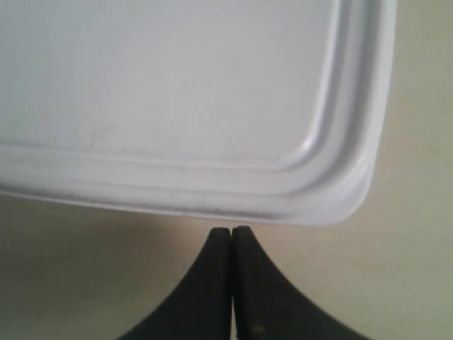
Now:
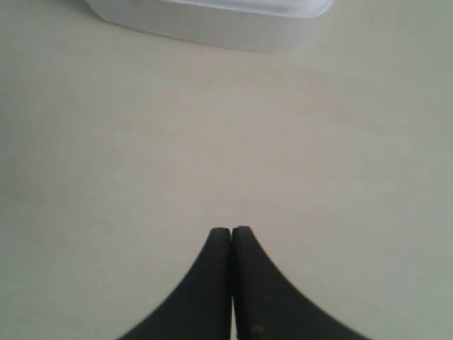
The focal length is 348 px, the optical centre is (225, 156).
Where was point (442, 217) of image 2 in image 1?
out of view
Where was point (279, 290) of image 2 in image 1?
on the gripper
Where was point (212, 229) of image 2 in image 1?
on the gripper
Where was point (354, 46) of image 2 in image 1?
[415, 35]
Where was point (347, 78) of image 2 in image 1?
[417, 87]
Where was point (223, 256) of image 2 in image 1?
on the gripper
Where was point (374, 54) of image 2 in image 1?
[451, 40]
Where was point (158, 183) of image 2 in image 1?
hidden
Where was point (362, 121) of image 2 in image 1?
out of view
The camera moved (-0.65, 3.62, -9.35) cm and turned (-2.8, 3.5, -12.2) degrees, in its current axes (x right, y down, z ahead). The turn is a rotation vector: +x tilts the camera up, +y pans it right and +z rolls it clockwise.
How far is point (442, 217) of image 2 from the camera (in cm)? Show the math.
Same point in image 1: out of view, so can't triangulate
Depth by eye ≈ 22.7 cm
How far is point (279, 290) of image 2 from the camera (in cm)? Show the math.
Same point in image 1: it moves with the camera, so can't triangulate
Depth by eye ≈ 7.8 cm
